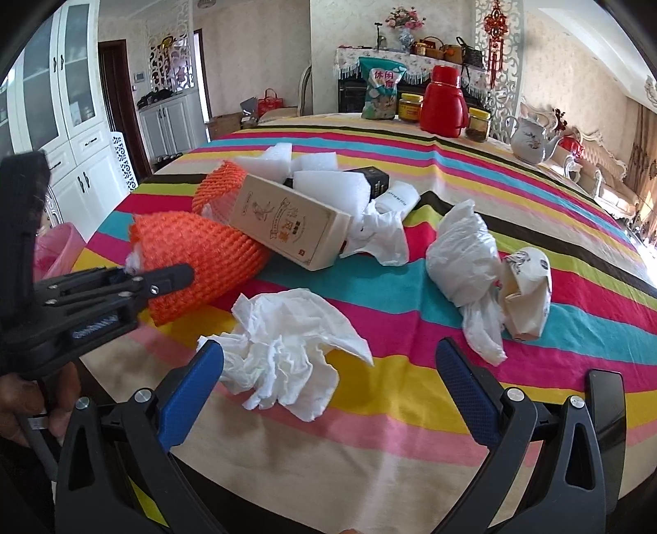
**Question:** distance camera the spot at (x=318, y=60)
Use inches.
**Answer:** I'd say 77.1 in.

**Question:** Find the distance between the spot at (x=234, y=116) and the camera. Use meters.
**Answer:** Estimated at 3.262 m.

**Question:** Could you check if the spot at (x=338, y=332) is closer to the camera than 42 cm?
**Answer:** Yes

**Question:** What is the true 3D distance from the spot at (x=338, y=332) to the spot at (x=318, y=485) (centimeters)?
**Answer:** About 10.4 cm apart.

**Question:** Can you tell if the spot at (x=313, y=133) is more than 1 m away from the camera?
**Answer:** No

